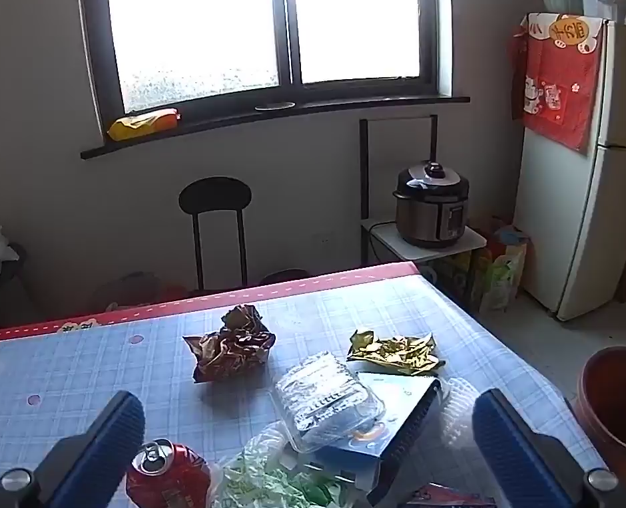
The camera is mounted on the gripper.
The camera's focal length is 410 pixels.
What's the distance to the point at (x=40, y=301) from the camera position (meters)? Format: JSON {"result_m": 1.37}
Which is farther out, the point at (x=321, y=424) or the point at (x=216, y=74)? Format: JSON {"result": "point at (x=216, y=74)"}
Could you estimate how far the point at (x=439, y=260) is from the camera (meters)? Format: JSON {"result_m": 1.84}
